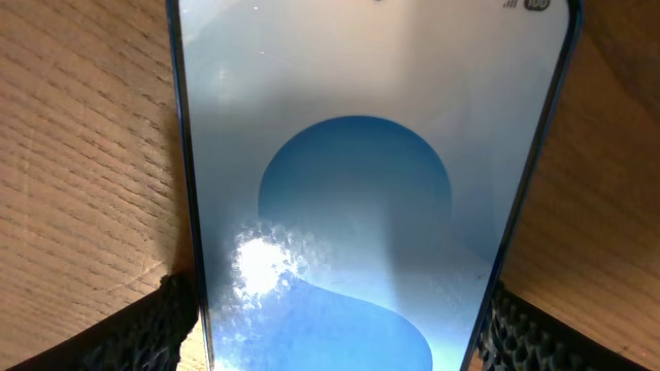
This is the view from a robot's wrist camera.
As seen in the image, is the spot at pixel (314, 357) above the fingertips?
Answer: No.
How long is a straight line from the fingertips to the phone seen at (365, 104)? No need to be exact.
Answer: 6 cm.
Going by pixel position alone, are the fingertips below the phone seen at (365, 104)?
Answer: Yes.
